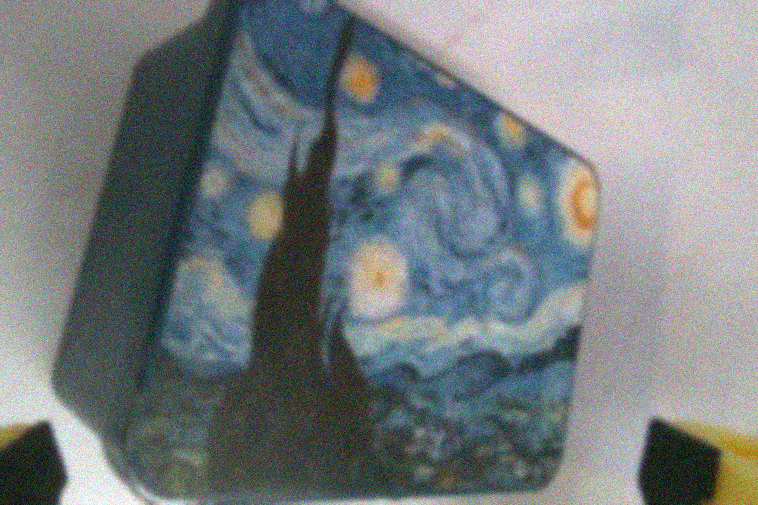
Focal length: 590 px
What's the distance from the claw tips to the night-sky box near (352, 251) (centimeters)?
7.1

